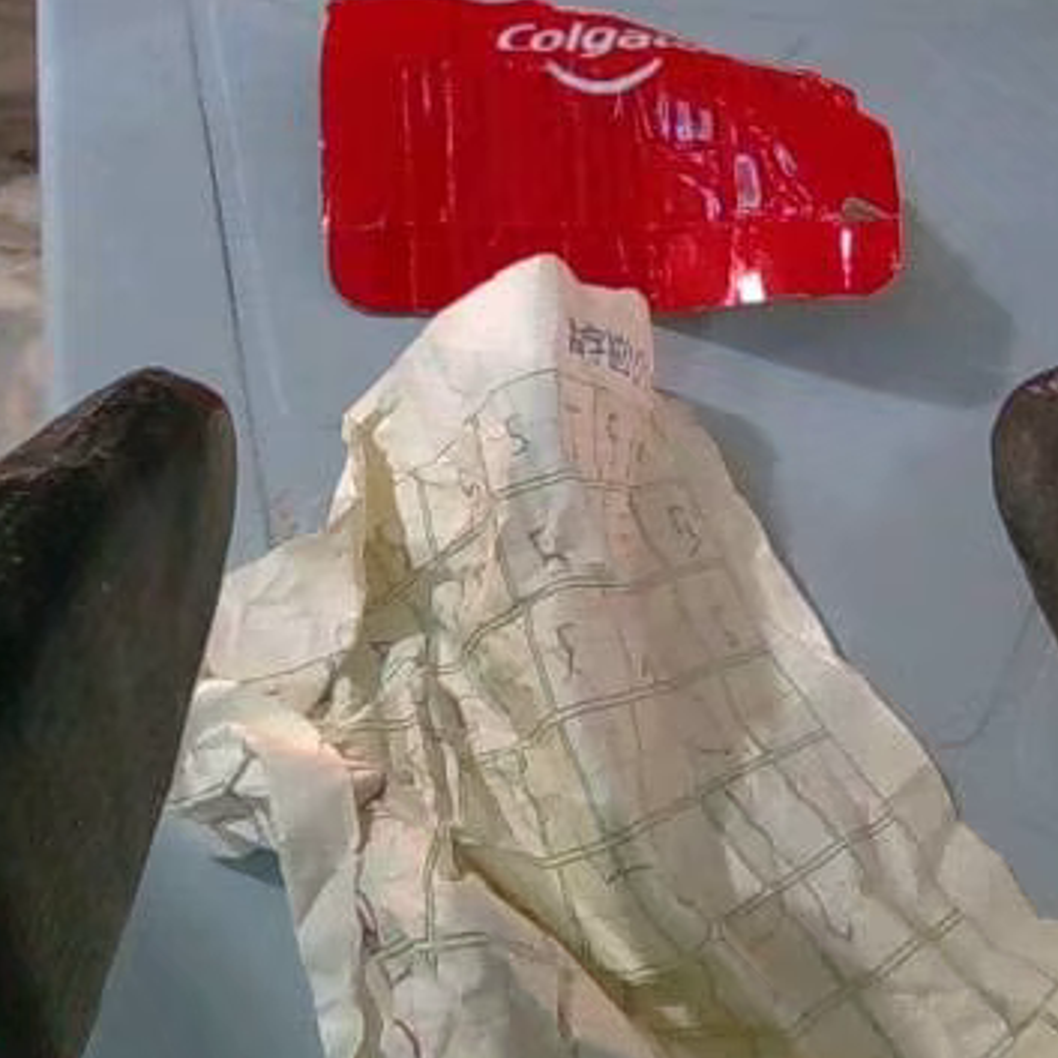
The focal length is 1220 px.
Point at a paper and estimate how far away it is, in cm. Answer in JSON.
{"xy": [576, 786], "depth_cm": 15.1}
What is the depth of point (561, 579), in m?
0.164
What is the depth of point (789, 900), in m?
0.158
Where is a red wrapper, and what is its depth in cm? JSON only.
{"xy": [496, 133], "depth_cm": 23.3}
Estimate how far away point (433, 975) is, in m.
0.134
